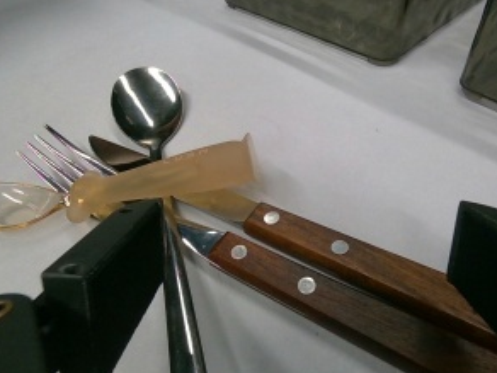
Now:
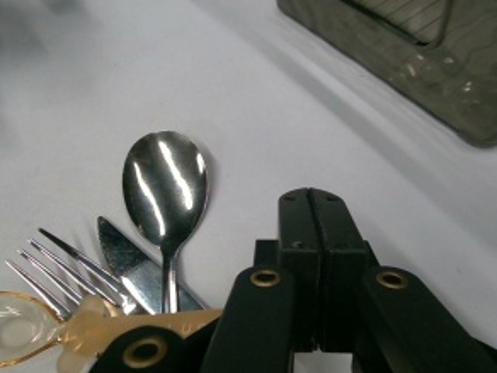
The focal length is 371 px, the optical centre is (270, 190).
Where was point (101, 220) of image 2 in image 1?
[91, 137]
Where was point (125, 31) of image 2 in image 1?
[100, 27]
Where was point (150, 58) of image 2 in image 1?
[124, 41]
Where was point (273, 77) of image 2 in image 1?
[228, 43]
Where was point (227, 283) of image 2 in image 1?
hidden
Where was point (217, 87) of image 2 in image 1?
[183, 52]
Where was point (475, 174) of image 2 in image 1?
[382, 79]
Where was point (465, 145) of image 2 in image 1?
[373, 66]
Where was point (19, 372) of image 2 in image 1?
[25, 240]
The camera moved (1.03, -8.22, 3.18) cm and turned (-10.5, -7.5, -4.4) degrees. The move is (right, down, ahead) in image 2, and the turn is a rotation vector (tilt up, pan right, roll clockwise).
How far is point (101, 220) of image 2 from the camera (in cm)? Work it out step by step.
In image 1: (91, 137)
Lens distortion: small
With the camera's turn undone = (91, 137) rotated by (10.5, 7.5, 4.4) degrees = (148, 58)
Disparity in y = 58 - 220 = -162 px
Pixels from centre = 58 - 190 = -132 px
Depth = (focal length * move down - pixels from centre * move ahead) / disparity = (371 * (-8.22) - (-132) * 3.18) / (-162) = (-3049.62 - (-419.76)) / (-162) = -2629.86 / (-162) = 16.2 cm
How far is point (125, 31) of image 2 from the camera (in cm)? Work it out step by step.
In image 1: (100, 27)
Lens distortion: small
With the camera's turn undone = (100, 27) rotated by (10.5, 7.5, 4.4) degrees = (157, -63)
Disparity in y = -63 - 31 = -94 px
Pixels from centre = -63 - 190 = -253 px
Depth = (focal length * move down - pixels from centre * move ahead) / disparity = (371 * (-8.22) - (-253) * 3.18) / (-94) = (-3049.62 - (-804.54)) / (-94) = -2245.08 / (-94) = 23.9 cm
